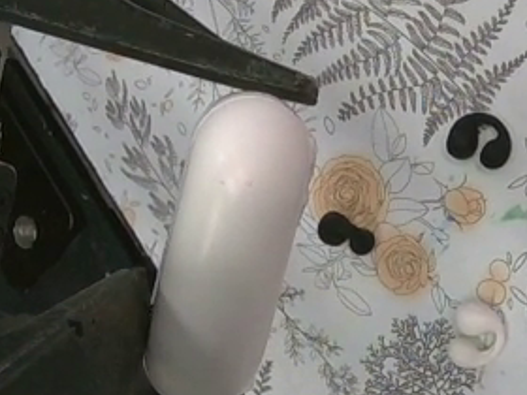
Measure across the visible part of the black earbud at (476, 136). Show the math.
Physical size: about 2.7 cm
Endpoints: (450, 128), (510, 148)
Size in the image = sqrt((510 - 450)^2 + (148 - 128)^2) = 63 px
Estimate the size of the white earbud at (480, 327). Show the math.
Physical size: about 2.8 cm
Endpoints: (472, 367), (485, 305)
Size in the image = sqrt((485 - 472)^2 + (367 - 305)^2) = 63 px
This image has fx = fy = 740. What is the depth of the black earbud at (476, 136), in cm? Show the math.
Depth = focal length * physical size / size in the image = 740 * 2.7 / 63 = 31.7 cm
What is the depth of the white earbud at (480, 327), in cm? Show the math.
Depth = focal length * physical size / size in the image = 740 * 2.8 / 63 = 32.9 cm
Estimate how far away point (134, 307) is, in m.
0.138
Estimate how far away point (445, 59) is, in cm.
32.8
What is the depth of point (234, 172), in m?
0.136
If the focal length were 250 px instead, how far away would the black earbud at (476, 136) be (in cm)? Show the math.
Depth = focal length * physical size / size in the image = 250 * 2.7 / 63 = 10.7 cm
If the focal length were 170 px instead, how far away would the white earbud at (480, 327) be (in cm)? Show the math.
Depth = focal length * physical size / size in the image = 170 * 2.8 / 63 = 7.6 cm
